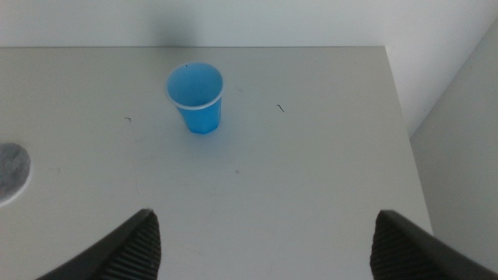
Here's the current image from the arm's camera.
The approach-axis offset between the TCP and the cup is 0.351 meters.
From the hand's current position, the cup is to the left.
